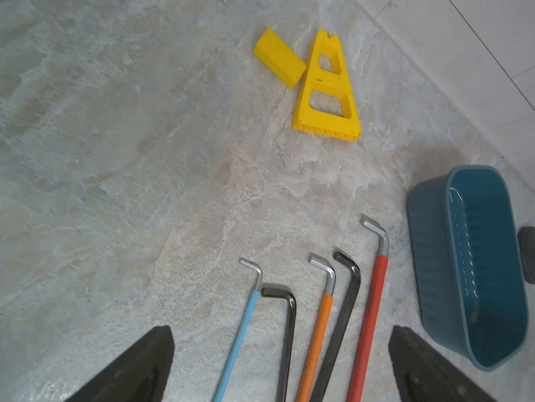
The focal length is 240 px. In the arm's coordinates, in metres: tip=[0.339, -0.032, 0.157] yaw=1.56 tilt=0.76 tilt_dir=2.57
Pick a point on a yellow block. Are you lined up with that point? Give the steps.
Yellow block: at (274, 53)
Spot straight below the gripper: (213, 281)
Error right in the picture ≈ 0.054 m
Error up in the picture ≈ 0.231 m
Picture right, in the arm's axes = (cos(yaw), sin(yaw)) = (cos(1.56), sin(1.56)) = (0.011, 1.000)
Picture up, in the arm's axes = (-sin(yaw), cos(yaw)) = (-1.000, 0.011)
Move = error right × picture right + error up × picture up = 0.054 × (0.011, 1.000) + 0.231 × (-1.000, 0.011) = (-0.230, 0.057) m
Target = tip + move = (0.339, -0.032) + (-0.230, 0.057) = (0.109, 0.025) m
Distance to move = √((-0.230)² + 0.057²) = 0.237 m
Lined up (within 0.02 m)? 0.237 ≥ 0.02, so no
